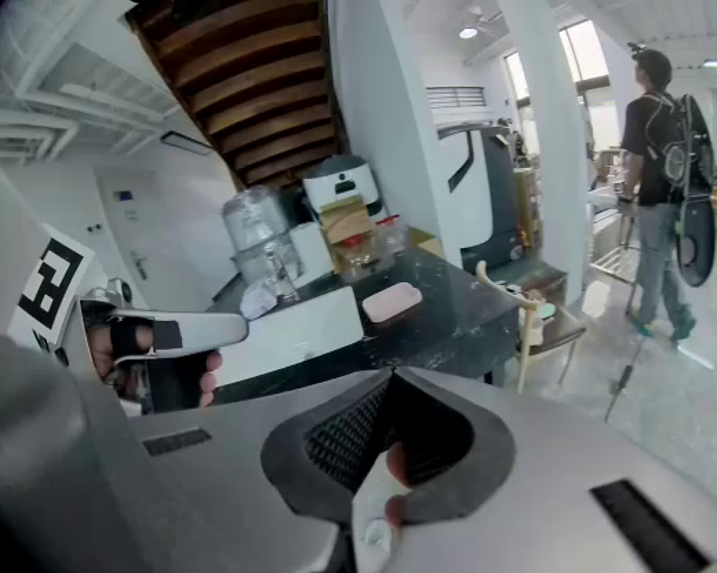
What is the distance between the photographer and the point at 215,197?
3324 millimetres

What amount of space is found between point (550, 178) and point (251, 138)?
2.570 metres

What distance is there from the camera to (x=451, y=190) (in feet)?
3.655

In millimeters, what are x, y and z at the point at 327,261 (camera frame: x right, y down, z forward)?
(-205, -165, 1366)

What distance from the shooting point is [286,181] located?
229.2 cm

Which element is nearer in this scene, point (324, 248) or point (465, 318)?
point (465, 318)

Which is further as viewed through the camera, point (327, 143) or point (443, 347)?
point (327, 143)

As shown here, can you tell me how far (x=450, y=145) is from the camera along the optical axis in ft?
3.300

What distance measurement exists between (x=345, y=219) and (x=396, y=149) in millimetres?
542

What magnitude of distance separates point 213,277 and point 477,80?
23.612ft

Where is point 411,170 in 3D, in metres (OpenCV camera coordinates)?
(0.272, -0.625, 0.983)

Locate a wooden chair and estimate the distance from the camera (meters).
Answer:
(549, 323), 0.621 meters

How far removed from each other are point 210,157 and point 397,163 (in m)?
3.935

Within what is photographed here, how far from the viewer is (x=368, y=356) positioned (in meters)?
0.378

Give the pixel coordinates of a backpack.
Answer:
[697,215]

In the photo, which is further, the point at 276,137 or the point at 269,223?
the point at 276,137

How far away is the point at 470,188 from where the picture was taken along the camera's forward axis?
1.096 meters

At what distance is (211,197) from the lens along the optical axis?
3209mm

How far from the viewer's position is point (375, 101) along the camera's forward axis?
1018 millimetres
